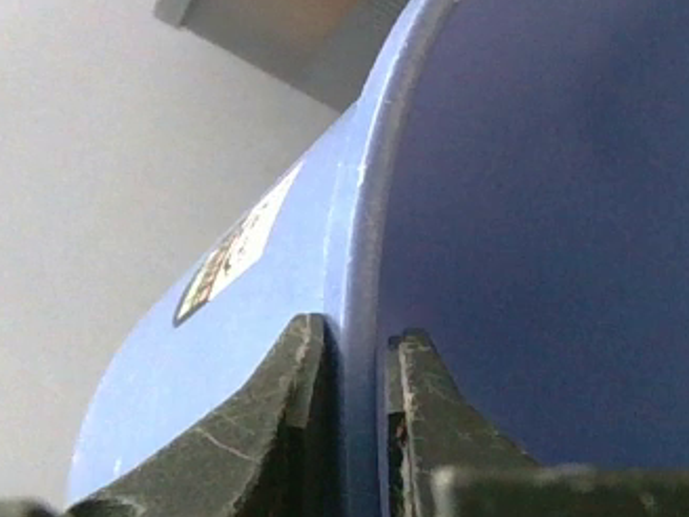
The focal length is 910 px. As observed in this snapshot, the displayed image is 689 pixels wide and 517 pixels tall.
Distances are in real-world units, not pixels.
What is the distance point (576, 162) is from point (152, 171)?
67.7 centimetres

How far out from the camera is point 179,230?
0.86 metres

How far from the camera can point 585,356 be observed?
0.725ft

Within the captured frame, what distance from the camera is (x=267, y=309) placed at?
157 millimetres

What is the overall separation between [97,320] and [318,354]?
0.76 meters

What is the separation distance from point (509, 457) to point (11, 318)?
81.2 cm

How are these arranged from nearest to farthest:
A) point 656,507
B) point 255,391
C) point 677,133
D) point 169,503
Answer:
point 656,507
point 169,503
point 255,391
point 677,133

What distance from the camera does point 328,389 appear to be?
0.403ft

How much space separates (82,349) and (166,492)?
0.81 metres

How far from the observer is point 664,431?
219 millimetres

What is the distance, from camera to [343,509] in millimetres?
116

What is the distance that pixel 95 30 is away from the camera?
830 mm

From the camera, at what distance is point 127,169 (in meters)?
0.85

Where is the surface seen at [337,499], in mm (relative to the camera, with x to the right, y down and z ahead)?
(-1, 30, 117)

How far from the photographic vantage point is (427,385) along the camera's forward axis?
0.364 ft

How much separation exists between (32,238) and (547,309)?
2.293ft

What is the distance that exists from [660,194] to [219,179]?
2.208 ft

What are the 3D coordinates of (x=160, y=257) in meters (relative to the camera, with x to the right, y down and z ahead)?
(-0.169, -0.002, 0.861)

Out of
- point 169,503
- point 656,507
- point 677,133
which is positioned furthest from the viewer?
point 677,133

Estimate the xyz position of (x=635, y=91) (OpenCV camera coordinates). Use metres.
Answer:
(0.072, -0.041, 0.219)

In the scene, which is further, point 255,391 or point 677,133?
point 677,133

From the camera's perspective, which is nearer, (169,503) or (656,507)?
(656,507)

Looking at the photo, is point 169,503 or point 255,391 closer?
point 169,503
